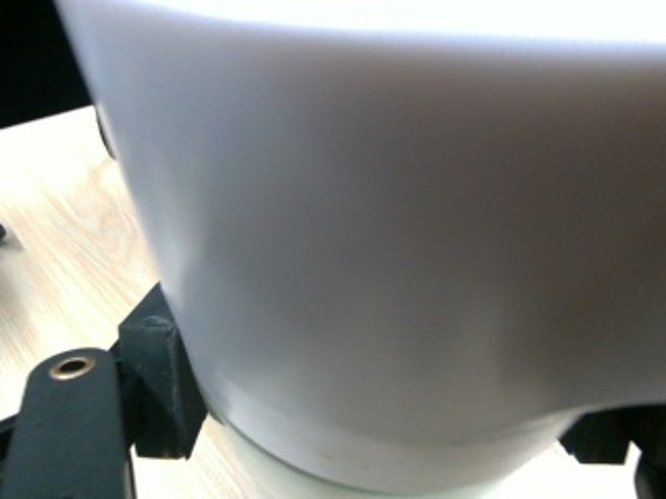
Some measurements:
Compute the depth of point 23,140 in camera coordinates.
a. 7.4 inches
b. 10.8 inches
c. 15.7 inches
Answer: c
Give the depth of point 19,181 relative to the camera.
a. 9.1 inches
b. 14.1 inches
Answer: b
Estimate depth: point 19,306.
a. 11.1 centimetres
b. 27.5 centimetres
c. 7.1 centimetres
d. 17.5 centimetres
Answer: b
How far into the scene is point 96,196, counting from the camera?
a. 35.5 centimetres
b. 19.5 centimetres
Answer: a
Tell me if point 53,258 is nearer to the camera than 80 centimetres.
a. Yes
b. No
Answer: a
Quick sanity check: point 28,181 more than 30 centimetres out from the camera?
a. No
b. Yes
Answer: b
